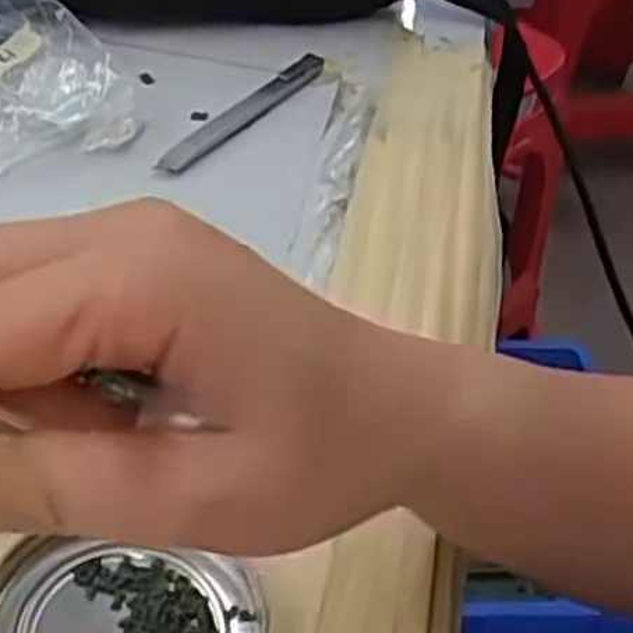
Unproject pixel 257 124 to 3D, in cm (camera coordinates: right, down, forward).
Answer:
(-2.9, -9.4, 49.3)

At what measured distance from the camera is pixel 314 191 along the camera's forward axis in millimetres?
462

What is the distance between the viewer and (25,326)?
18.4 cm

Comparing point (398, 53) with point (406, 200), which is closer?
point (406, 200)

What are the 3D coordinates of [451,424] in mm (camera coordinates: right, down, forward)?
(29, 23, 227)

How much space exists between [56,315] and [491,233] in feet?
0.946

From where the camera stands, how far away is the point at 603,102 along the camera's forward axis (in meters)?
1.853

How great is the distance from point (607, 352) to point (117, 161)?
4.249 feet

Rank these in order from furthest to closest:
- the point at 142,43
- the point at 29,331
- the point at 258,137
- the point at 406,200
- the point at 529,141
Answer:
the point at 529,141
the point at 142,43
the point at 258,137
the point at 406,200
the point at 29,331

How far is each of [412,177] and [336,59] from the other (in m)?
0.123

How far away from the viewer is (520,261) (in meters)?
1.508

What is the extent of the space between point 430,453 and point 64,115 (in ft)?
0.966

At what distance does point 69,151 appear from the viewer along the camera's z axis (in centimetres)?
44.8

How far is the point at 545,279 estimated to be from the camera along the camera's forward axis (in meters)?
1.635

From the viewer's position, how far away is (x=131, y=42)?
1.783ft

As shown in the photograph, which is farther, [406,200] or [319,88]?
[319,88]

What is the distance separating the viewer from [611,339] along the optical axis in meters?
1.616

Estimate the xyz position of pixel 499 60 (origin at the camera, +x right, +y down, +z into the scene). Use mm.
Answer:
(108, -151, 602)

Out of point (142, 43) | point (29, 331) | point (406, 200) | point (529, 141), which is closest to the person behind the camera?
point (29, 331)

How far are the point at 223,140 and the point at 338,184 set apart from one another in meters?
0.061

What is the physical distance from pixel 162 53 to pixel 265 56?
5.6 cm

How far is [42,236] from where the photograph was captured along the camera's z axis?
197 mm

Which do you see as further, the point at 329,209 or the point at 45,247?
the point at 329,209
